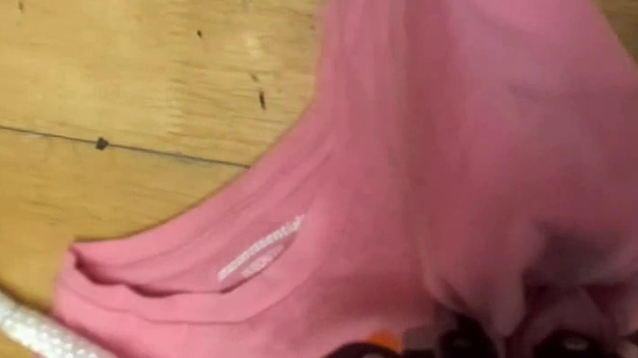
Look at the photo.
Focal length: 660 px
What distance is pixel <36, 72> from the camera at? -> 10.0 in, roughly.
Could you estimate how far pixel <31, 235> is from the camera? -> The depth is 10.8 in.
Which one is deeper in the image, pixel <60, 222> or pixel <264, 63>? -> Pixel <60, 222>.
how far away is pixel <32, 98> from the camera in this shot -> 10.1 in, roughly.
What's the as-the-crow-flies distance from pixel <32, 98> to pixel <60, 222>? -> Straight line: 1.9 in.
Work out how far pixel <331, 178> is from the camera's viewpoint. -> About 8.9 in from the camera.
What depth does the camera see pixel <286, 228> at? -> The depth is 9.4 in.
